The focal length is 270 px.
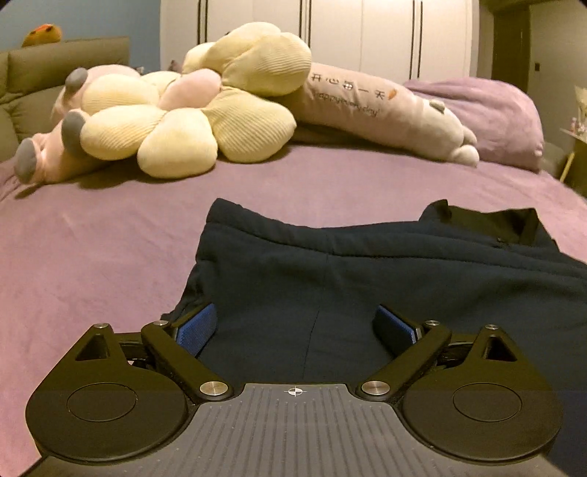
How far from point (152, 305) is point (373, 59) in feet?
6.840

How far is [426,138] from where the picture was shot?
1.667ft

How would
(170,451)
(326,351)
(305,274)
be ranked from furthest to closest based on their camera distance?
(305,274)
(326,351)
(170,451)

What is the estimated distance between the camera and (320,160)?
1.613ft

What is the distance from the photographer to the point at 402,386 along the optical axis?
6.2cm

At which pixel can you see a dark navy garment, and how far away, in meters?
(367, 271), 0.160 meters

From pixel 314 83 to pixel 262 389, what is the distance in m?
0.579

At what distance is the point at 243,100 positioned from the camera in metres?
0.474

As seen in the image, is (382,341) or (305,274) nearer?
(382,341)

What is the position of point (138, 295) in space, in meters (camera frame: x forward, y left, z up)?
(0.197, 0.133, -0.044)

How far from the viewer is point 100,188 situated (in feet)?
1.268

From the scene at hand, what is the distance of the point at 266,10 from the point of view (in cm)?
147.9

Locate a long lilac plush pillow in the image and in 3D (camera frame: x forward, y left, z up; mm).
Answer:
[385, 110], at (500, -180, 275)

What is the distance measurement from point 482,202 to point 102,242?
1.747 feet

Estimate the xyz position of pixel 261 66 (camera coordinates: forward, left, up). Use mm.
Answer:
(459, 73, 351)

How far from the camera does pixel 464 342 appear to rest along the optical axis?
0.083m

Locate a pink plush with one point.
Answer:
(47,150)

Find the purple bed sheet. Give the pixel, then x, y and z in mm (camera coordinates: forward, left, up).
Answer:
(91, 238), at (264, 251, 6)

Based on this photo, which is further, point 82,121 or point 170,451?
point 82,121

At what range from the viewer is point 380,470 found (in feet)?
0.117

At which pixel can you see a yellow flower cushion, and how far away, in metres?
(190, 110), 0.471 metres

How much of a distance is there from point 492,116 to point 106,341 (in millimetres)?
867
